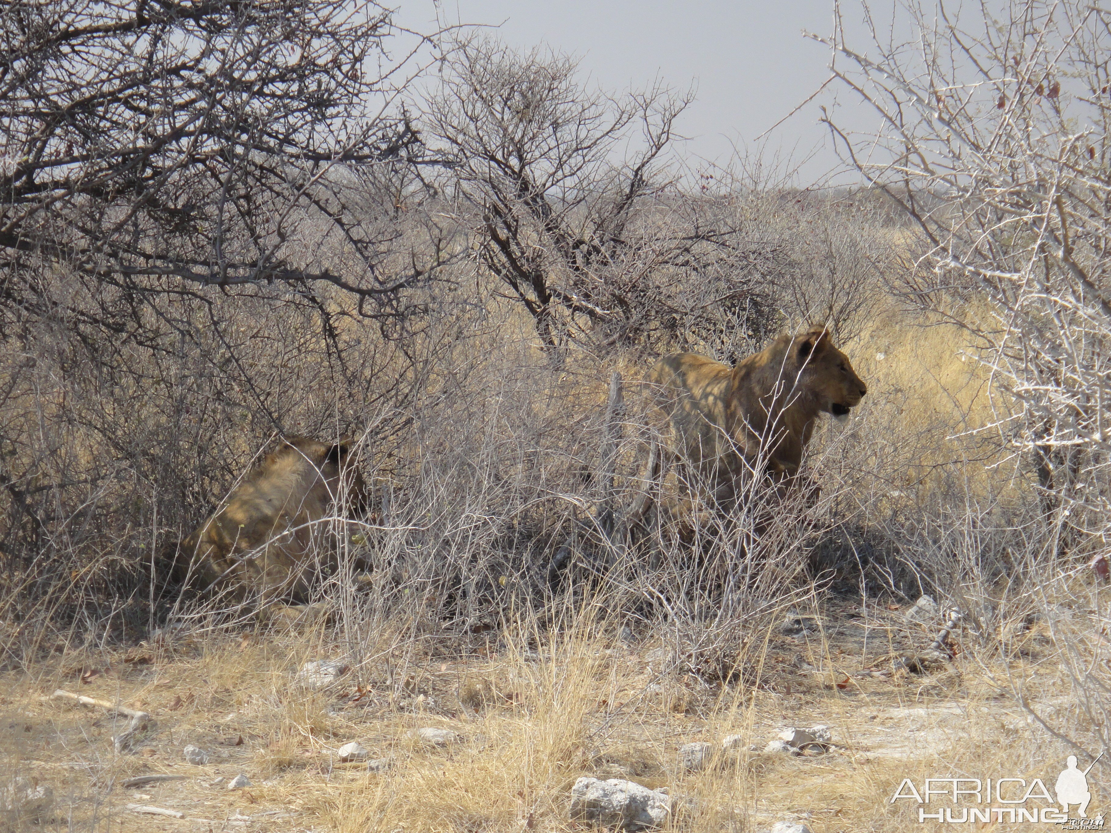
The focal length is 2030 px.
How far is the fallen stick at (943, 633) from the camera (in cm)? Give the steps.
Opposite edges: (957, 608), (935, 652)
True span ≈ 27.2 cm
Span in pixels = sqrt((957 - 935)^2 + (652 - 608)^2) = 49 px
Distance = focal length * true span / span in pixels = 2030 * 27.2 / 49 = 1126.9 cm
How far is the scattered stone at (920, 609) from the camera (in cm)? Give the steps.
Opposite edges: (905, 613), (939, 613)
True span ≈ 20.5 cm
Span in pixels = 939 - 905 = 34 px
Distance = focal length * true span / span in pixels = 2030 * 20.5 / 34 = 1224.0 cm
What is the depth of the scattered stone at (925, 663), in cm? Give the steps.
Opposite edges: (900, 662), (950, 661)
True span ≈ 27.4 cm
Span in pixels = sqrt((950 - 900)^2 + (662 - 661)^2) = 50 px
Distance = focal length * true span / span in pixels = 2030 * 27.4 / 50 = 1112.4 cm
